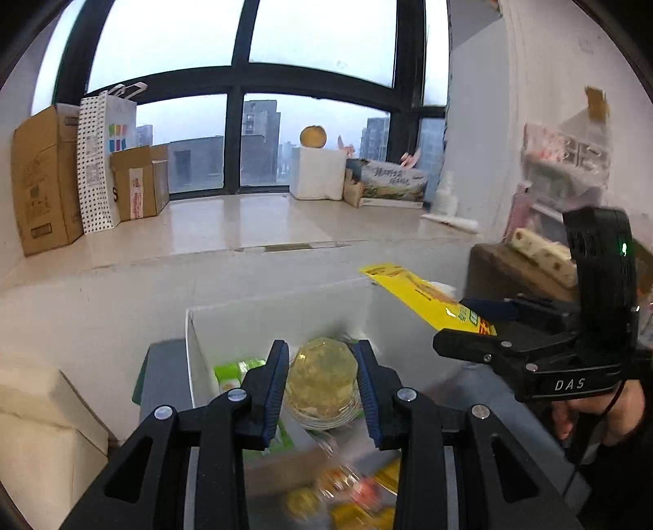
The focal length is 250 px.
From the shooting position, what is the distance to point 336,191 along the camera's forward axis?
81.8 cm

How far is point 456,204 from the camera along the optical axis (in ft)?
2.496

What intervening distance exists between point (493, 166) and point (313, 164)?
591mm

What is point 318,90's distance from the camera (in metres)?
0.751

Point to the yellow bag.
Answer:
(425, 296)

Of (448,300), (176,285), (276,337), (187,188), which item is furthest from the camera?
(187,188)

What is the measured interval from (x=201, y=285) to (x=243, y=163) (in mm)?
637

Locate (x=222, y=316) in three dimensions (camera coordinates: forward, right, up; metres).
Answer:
(0.305, -0.128, -0.044)

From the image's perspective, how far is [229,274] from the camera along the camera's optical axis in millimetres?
433

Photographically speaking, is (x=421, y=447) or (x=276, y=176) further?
(x=276, y=176)

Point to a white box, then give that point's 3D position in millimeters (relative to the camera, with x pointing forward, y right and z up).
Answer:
(286, 310), at (345, -49, -39)

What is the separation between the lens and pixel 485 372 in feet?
1.201

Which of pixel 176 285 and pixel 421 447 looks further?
pixel 176 285

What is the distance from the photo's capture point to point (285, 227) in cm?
54.5

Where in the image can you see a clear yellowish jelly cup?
[320,377]

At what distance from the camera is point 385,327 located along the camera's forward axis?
392 mm

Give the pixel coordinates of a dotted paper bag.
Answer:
[96, 163]

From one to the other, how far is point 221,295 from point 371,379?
0.409 m

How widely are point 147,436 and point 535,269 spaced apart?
84.8 cm

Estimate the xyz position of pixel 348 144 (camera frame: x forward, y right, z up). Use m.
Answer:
(0.954, 0.113, 0.586)

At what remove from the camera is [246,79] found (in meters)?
0.644
